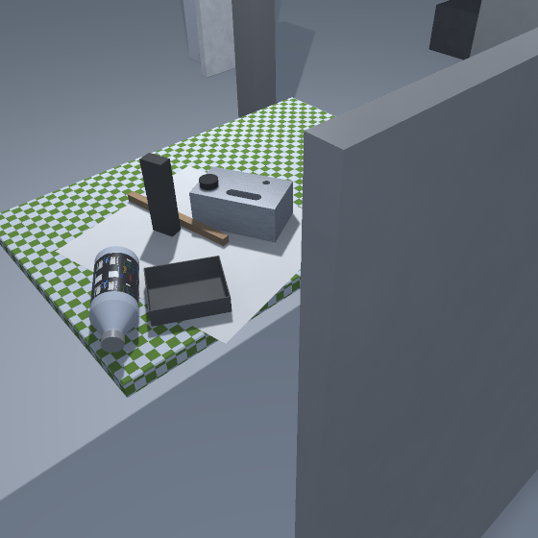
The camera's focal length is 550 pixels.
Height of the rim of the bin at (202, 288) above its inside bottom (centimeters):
2.9
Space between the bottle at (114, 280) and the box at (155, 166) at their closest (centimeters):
10.7
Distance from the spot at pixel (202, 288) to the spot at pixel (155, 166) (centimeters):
20.6
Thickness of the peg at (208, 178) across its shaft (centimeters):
3.3
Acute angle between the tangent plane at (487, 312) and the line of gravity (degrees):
0
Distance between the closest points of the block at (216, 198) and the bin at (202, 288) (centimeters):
9.5
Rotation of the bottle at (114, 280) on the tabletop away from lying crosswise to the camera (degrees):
80
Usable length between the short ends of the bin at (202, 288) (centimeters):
11.4
